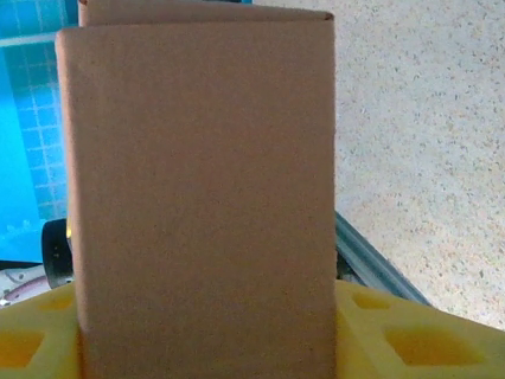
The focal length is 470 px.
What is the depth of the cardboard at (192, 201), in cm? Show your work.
Physical size ≈ 4.1 cm
Endpoints: (69, 202), (332, 200)
Size in the image = √((332 - 69)² + (202 - 200)²) = 263 px
Depth = focal length × physical size / size in the image = 470 × 4.1 / 263 = 7.3 cm
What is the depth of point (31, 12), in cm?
75.4
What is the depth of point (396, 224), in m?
0.439
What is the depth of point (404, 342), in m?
0.071
